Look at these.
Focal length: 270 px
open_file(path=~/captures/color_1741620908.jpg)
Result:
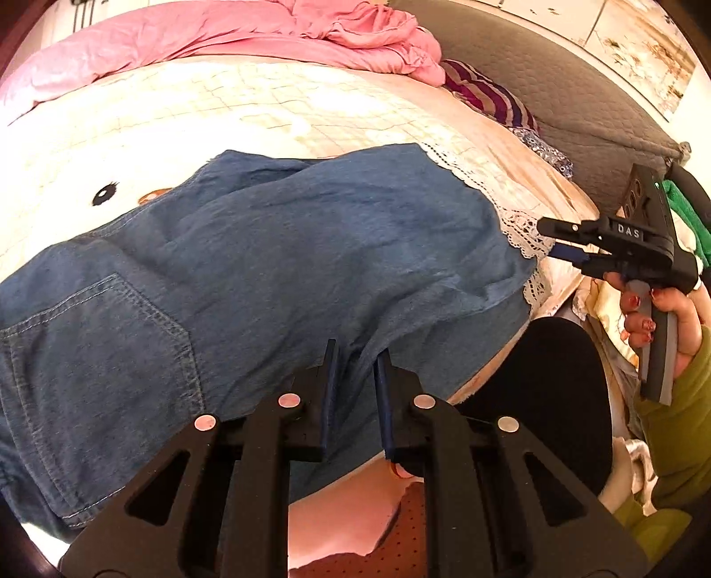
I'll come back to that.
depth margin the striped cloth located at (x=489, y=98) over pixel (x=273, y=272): 0.687 m
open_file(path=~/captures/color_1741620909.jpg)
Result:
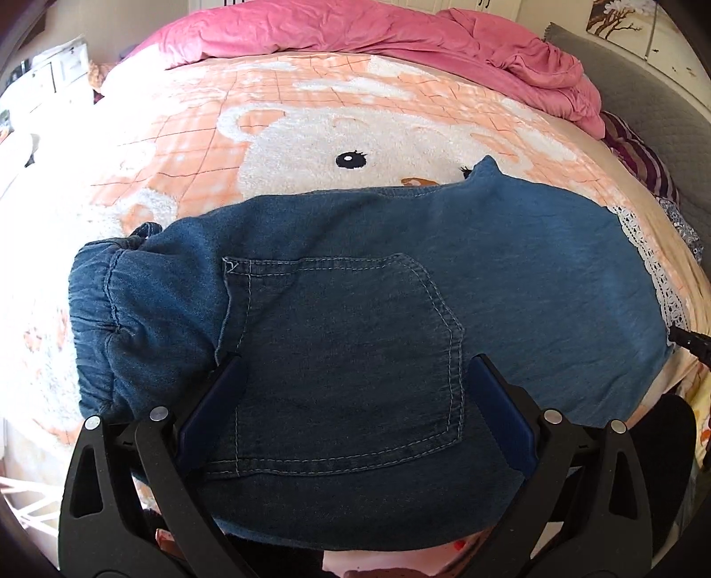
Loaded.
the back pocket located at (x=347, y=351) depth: 0.110 m
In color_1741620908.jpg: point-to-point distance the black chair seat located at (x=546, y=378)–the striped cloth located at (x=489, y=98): 1.122 m
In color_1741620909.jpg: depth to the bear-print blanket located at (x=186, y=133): 0.223 m
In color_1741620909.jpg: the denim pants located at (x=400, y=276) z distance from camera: 0.133 m
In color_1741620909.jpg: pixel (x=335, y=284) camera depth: 0.123 m
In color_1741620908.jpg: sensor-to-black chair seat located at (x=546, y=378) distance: 0.208 m
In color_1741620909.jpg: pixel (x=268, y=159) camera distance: 0.202 m
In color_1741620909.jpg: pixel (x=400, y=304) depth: 0.126 m
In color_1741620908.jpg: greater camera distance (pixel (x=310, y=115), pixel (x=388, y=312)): Pixel (x=310, y=115)
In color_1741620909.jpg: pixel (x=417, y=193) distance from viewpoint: 0.167 m
